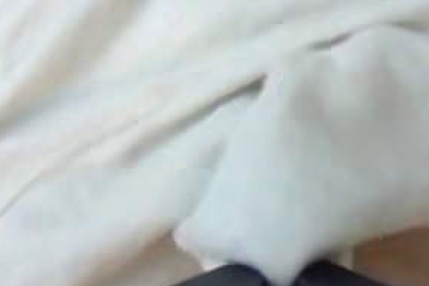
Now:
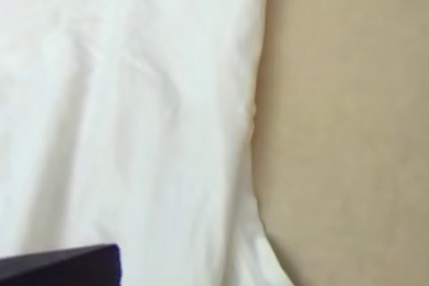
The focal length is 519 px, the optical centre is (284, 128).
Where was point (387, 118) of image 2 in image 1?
out of view
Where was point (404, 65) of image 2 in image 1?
out of view
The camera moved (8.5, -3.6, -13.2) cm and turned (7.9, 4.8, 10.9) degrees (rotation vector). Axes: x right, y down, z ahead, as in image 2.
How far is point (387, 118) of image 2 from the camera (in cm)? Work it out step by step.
Same point in image 1: out of view, so can't triangulate
Depth: about 30.8 cm
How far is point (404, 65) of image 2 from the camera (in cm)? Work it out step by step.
Same point in image 1: out of view, so can't triangulate
Depth: about 32.1 cm
